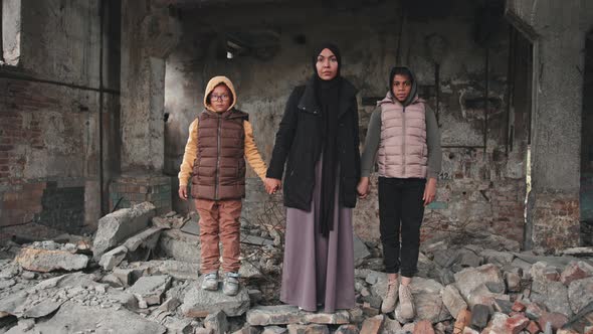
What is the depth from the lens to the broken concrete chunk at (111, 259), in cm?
434.8
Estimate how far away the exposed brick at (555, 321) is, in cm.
288.5
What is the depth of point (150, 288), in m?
3.727
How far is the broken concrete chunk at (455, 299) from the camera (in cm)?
319.7
